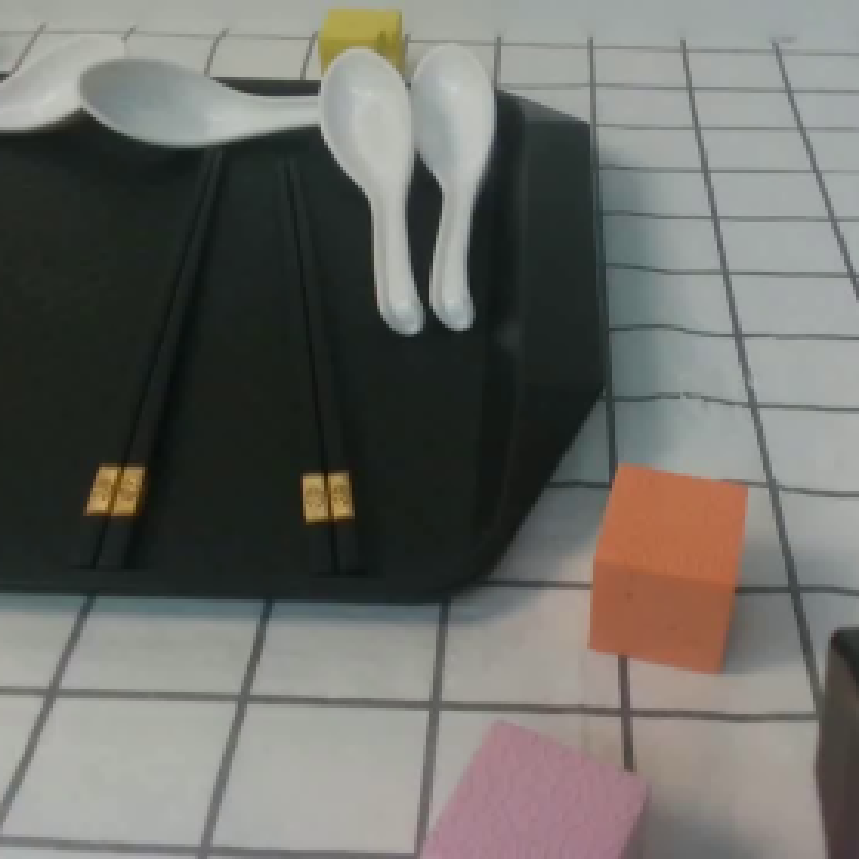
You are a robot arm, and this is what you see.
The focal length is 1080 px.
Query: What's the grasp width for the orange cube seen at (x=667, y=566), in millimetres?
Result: Approximately 33 millimetres.
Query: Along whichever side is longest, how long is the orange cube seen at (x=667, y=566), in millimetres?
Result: Approximately 47 millimetres.
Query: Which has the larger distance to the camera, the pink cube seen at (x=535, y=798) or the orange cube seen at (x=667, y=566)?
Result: The orange cube.
